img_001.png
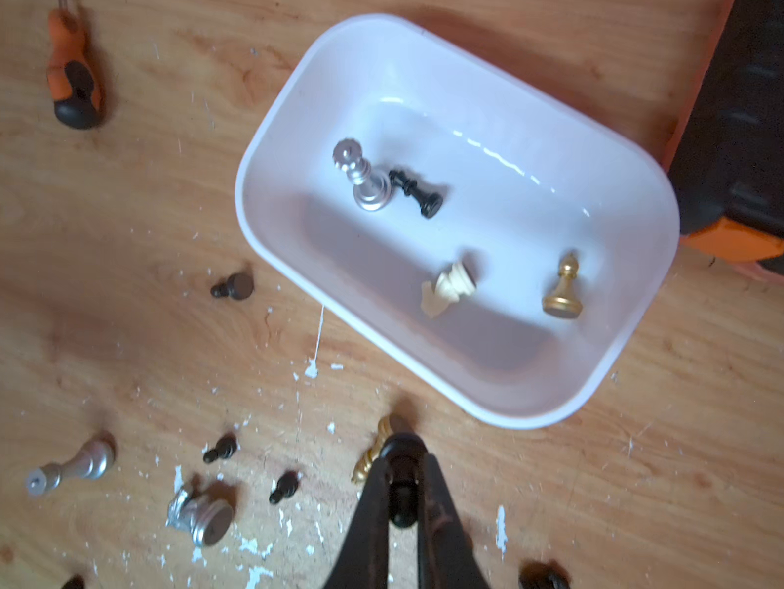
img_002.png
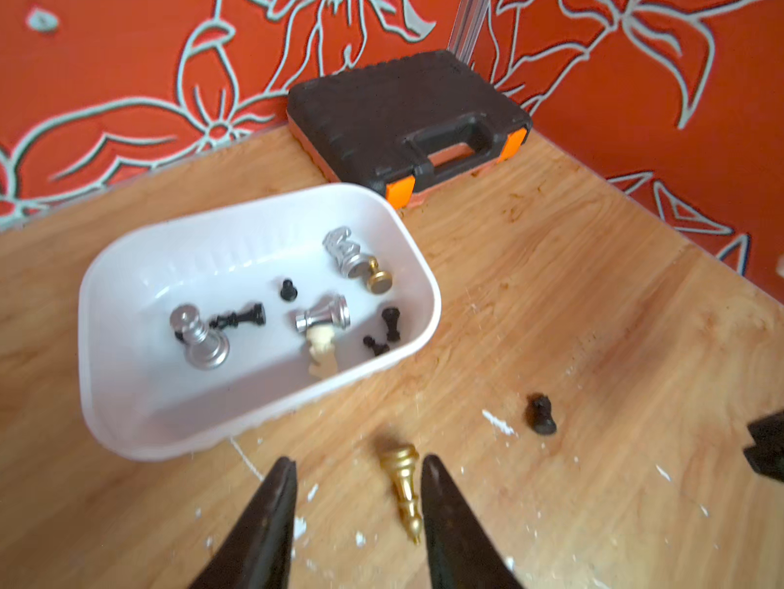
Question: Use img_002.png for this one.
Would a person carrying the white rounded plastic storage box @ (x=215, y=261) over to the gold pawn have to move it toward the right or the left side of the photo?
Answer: right

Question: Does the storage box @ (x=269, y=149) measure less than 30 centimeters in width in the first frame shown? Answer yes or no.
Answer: Yes.

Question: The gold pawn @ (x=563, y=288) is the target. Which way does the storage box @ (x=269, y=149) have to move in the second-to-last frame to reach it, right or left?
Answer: right

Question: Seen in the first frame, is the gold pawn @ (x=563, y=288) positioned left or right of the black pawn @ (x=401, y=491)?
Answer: right

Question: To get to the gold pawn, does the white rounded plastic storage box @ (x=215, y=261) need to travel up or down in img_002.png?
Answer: down

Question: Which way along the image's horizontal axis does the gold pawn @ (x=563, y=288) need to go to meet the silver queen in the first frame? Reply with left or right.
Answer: left

